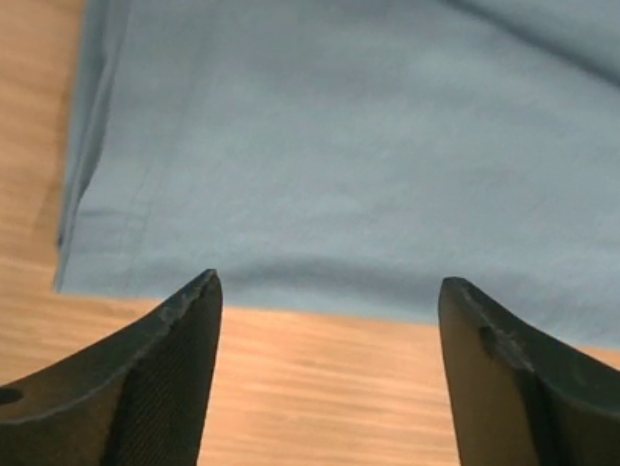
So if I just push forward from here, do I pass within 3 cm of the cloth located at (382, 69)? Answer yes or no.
yes
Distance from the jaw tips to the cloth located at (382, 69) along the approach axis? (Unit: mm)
about 82 mm
